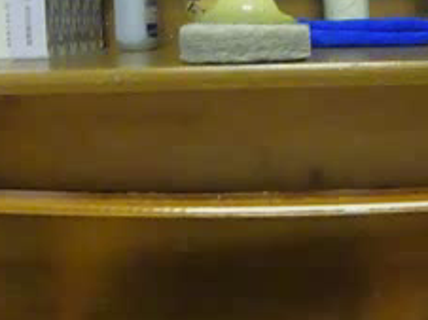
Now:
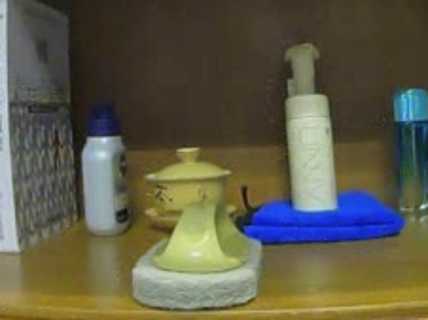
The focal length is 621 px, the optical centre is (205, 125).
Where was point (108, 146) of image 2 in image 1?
out of view
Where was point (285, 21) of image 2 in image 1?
out of view
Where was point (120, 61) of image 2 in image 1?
out of view
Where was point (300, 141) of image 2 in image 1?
out of view
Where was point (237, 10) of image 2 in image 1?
out of view
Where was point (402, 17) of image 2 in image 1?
out of view
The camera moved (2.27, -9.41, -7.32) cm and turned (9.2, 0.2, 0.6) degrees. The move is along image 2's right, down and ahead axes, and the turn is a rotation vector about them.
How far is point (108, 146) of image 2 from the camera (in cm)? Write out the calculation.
Same point in image 1: out of view, so can't triangulate
Estimated depth ≈ 57.2 cm
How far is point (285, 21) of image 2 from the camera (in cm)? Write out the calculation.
Same point in image 1: out of view, so can't triangulate
Estimated depth ≈ 69.2 cm
